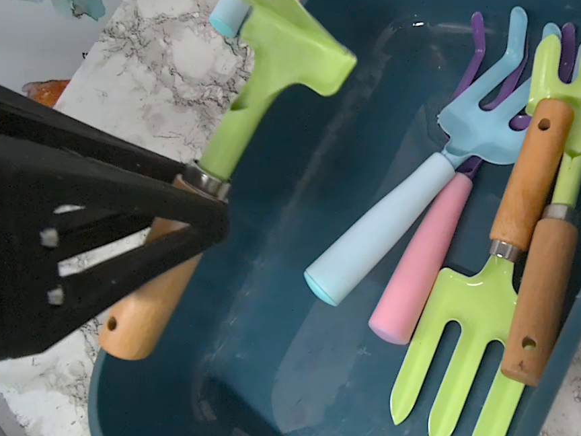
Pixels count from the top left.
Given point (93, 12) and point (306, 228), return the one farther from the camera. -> point (93, 12)
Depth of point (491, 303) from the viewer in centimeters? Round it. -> around 22 cm
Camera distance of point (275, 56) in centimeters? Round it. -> around 19 cm
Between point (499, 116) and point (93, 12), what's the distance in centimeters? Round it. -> around 61 cm
